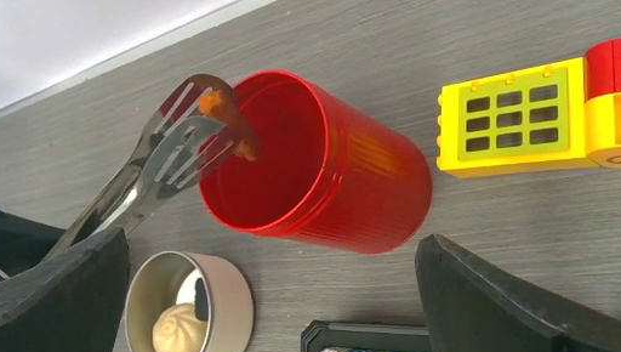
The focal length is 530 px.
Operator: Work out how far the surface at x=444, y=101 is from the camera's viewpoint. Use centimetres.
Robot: ~39.2 centimeters
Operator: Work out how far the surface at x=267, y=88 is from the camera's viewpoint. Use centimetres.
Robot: ~35.7 centimeters
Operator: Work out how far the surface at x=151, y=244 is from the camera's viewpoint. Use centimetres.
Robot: ~59.6 centimeters
